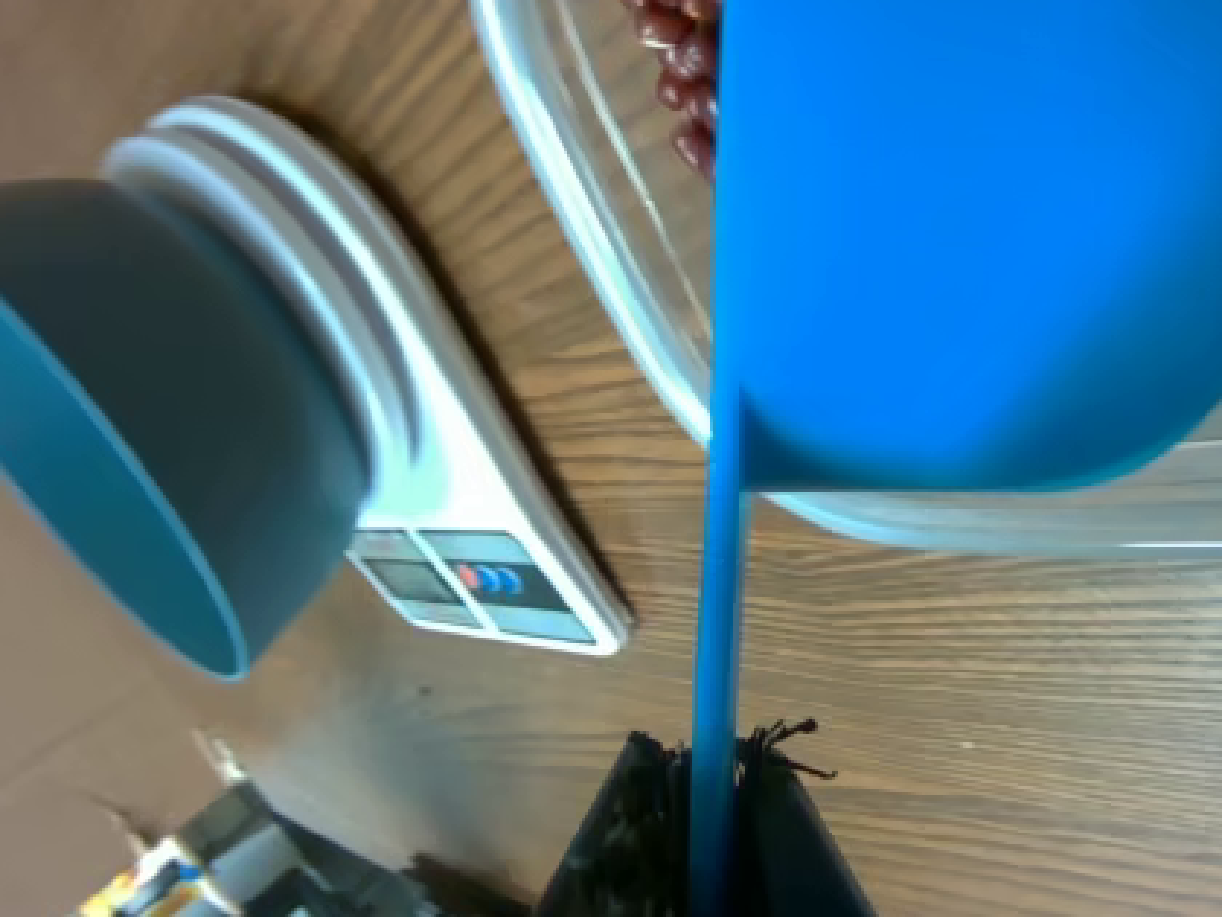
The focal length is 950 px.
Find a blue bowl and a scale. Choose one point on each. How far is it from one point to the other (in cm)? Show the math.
Blue bowl: at (103, 336), depth: about 22.7 cm
Scale: at (469, 554), depth: about 34.4 cm
Offset in the image plane: about 8.7 cm
Depth offset = 34.4 - 22.7 = 11.7 cm
Straight-line distance = sqrt(offset in the image plane^2 + depth offset^2) = sqrt(8.7^2 + 11.7^2) = 14.6 cm
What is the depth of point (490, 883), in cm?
66.0
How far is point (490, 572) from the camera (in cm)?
34.5
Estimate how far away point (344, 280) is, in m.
0.275
